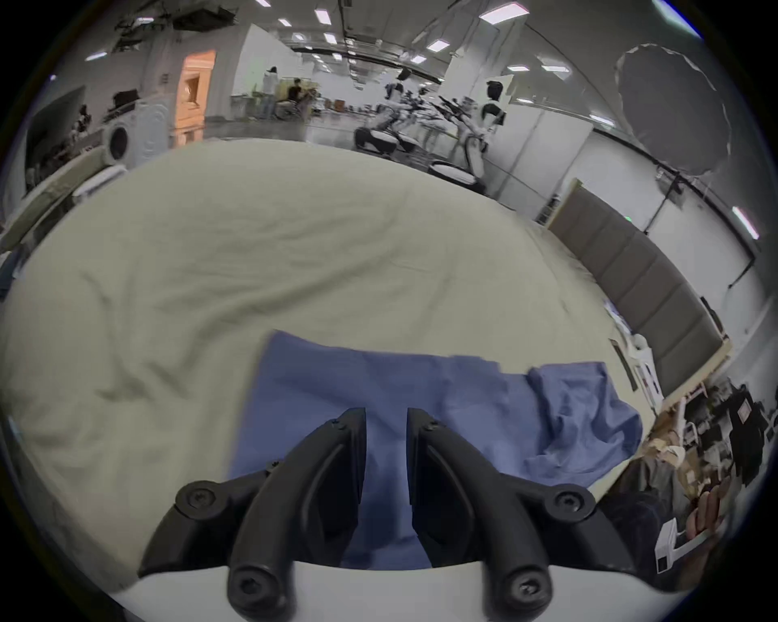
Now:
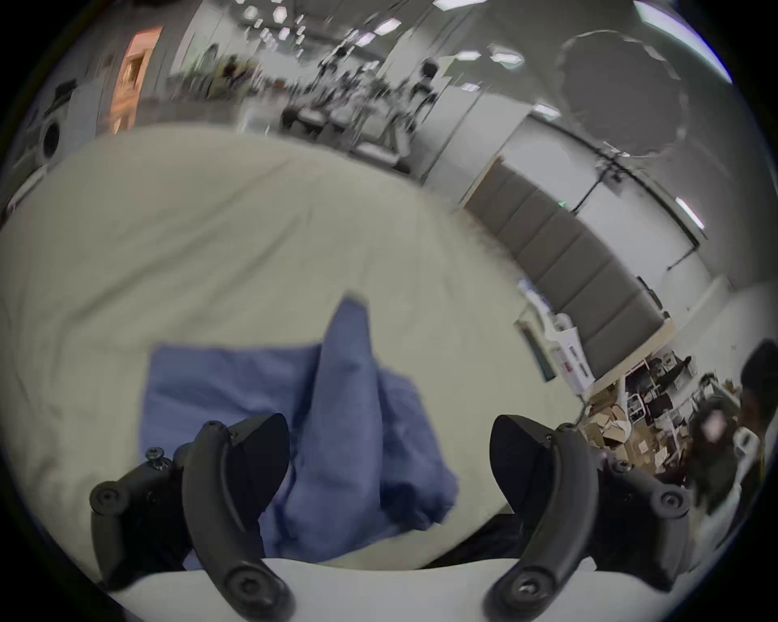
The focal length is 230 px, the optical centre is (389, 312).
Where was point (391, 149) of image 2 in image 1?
[465, 170]
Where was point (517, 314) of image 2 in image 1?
[609, 332]
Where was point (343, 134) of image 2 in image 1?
[414, 154]
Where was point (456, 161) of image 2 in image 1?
[527, 179]
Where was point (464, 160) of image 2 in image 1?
[535, 178]
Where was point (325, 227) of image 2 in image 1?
[477, 252]
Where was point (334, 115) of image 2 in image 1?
[404, 136]
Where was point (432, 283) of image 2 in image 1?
[555, 304]
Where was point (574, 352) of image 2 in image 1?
[649, 370]
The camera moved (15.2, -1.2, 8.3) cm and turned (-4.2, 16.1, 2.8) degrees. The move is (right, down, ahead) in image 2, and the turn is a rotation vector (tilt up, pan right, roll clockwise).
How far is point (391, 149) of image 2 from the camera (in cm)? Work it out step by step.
Same point in image 1: (465, 170)
Lens distortion: too large to triangulate
Depth: about 226.7 cm
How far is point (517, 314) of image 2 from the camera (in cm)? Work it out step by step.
Same point in image 1: (609, 332)
Lens distortion: too large to triangulate
Depth: about 54.2 cm
